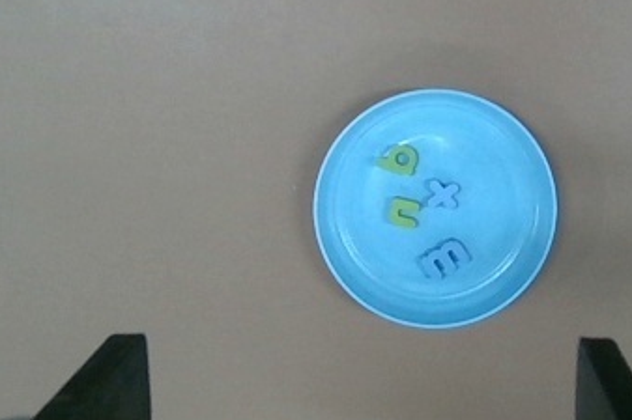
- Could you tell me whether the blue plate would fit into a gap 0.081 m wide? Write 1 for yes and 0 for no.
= 0
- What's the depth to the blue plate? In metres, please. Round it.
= 0.62
